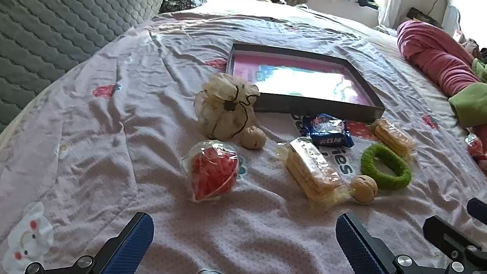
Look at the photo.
- If the wafer pack at column 312, row 172 and the red ball at column 213, row 171 were both pushed leftward across the camera's view, which of the red ball at column 213, row 171 or the wafer pack at column 312, row 172 would be in the lead?
- the red ball
- If a person described the wafer pack at column 312, row 172 as being to the left of the red ball at column 213, row 171 here, did they get it right?
- no
